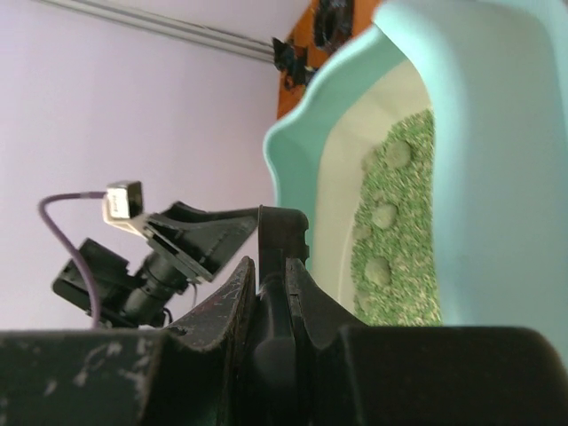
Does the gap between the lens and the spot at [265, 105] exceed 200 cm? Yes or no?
no
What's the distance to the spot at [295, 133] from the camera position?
The depth is 41.9 cm.
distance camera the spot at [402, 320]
Somewhere near 38.1 cm.
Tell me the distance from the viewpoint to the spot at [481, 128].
I'd say 17.3 cm.
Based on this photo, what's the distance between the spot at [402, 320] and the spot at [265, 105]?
~65.9 cm
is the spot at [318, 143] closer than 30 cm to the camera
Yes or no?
no
